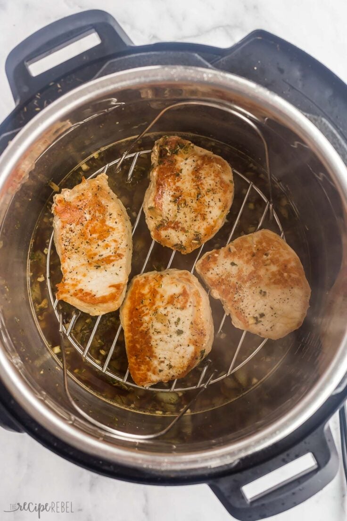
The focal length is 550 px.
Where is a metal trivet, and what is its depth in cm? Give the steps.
Location: (250, 189)
Endpoints: (117, 380), (235, 107)
Span in pixels = sqrt((235 - 117)^2 + (380 - 107)^2) = 297 px
Physical span: about 23.6 cm
Distance = focal length * physical span / span in pixels = 550 * 23.6 / 297 = 43.7 cm
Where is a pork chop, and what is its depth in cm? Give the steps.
Location: (92, 246)
Endpoints: (88, 180), (96, 314)
Span in pixels = sqrt((96 - 88)^2 + (314 - 180)^2) = 134 px
Physical span: about 10.0 cm
Distance = focal length * physical span / span in pixels = 550 * 10.0 / 134 = 41.0 cm
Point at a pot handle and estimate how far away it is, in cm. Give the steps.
Location: (57, 43)
Endpoints: (7, 78), (116, 21)
Span in pixels = sqrt((116 - 7)^2 + (78 - 21)^2) = 123 px
Physical span: about 8.0 cm
Distance = focal length * physical span / span in pixels = 550 * 8.0 / 123 = 35.8 cm
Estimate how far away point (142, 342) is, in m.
0.41
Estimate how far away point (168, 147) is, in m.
0.41
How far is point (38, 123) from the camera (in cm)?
35.3
